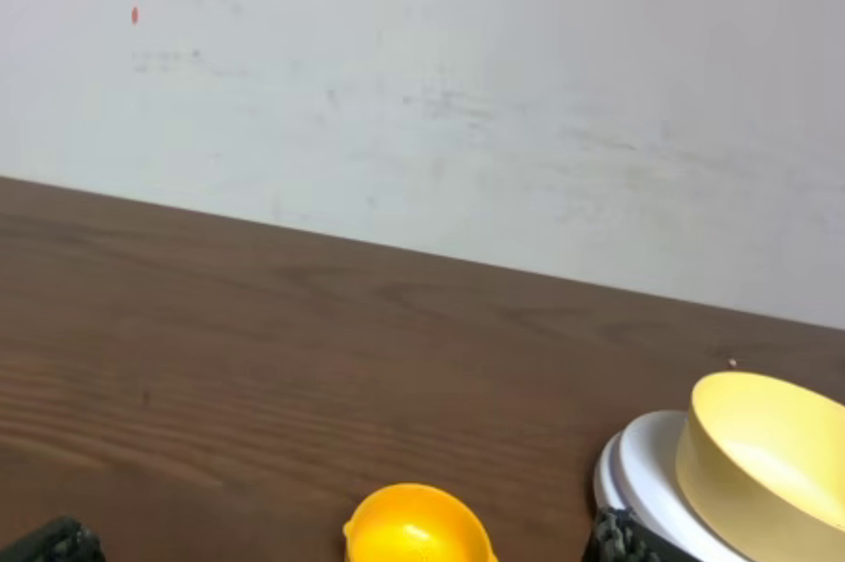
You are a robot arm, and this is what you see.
left or right: gripper position relative to the pale yellow bowl at pixel (817, 495) in the image? left
So if the arm pushes the gripper 0.25 meters forward, do the fingertips end up past the pale yellow bowl at pixel (817, 495) or not? Yes.
